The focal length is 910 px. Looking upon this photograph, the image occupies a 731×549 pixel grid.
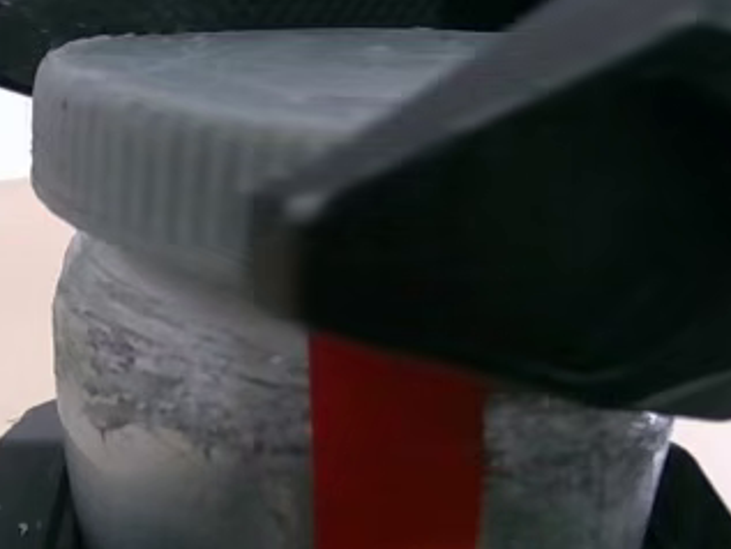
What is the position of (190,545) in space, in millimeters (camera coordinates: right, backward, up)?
(-12, -59, -18)

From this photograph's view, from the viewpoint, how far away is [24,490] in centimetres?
6.6

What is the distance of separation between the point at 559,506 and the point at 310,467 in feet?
0.054

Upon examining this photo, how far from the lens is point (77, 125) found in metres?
0.059

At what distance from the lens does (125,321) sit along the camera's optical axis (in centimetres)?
5.9

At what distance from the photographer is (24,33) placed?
8.1cm

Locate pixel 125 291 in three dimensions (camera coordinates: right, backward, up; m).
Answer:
(-0.016, -0.059, -0.001)

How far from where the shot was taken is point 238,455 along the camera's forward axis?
0.185 ft

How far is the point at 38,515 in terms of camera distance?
64 mm

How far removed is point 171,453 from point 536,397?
0.023 metres

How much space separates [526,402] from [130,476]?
0.087 ft

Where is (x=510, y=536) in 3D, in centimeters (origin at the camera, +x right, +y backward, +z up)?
(0.9, -5.9, -1.7)

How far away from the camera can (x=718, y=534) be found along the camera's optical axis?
0.070m

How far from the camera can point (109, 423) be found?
0.198ft

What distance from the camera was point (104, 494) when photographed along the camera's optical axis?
0.203ft
